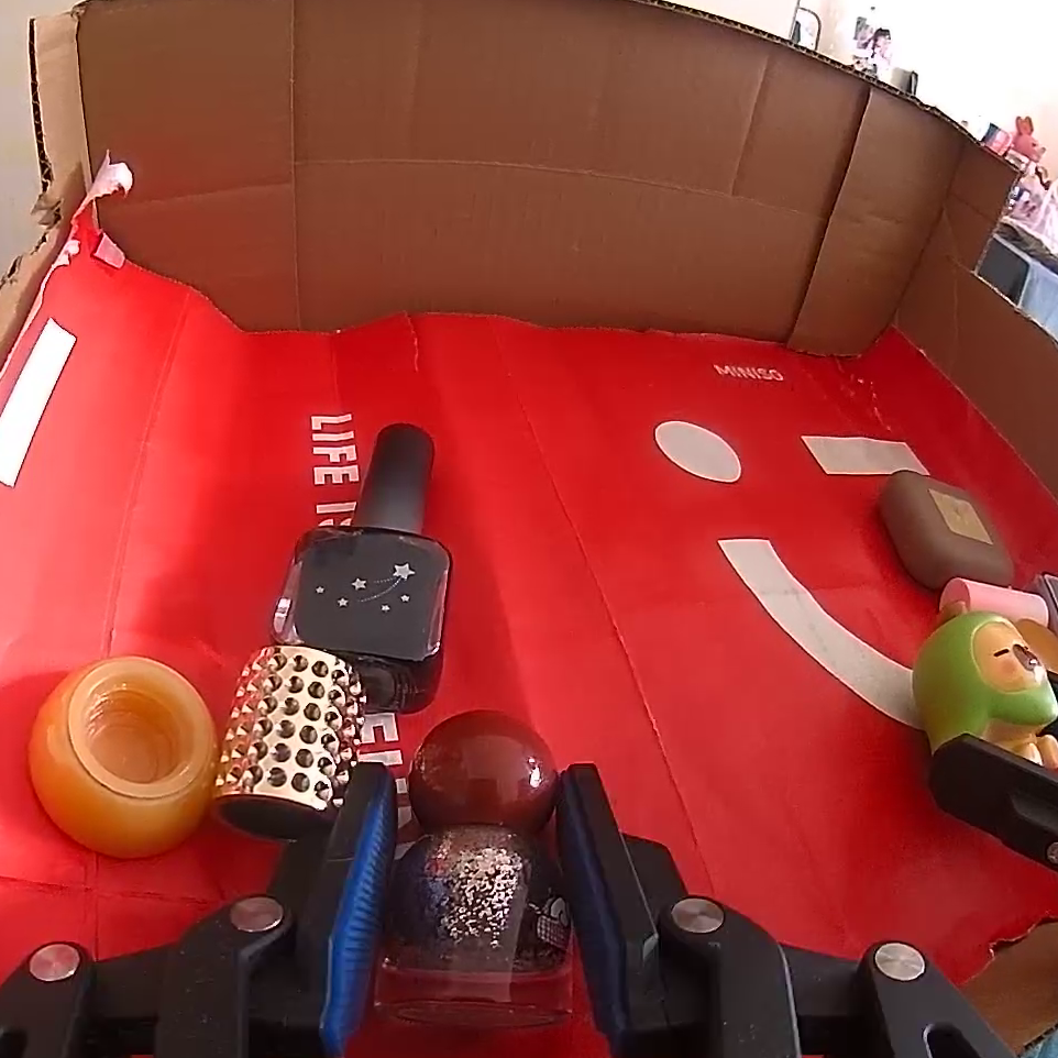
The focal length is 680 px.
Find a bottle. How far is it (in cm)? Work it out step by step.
Location: (364, 593)
Edge pixels: (293, 558), (449, 573)
Apparent size = √((449 - 293)² + (573 - 558)²) = 157 px
Actual size ≈ 3.3 cm
Distance = focal length · actual size / apparent size = 680 · 3.3 / 157 = 14.3 cm
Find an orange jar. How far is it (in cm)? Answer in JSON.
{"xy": [125, 742], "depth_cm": 10.7}
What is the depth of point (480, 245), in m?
0.219
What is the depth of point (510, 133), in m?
0.186
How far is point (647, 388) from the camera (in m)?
0.234
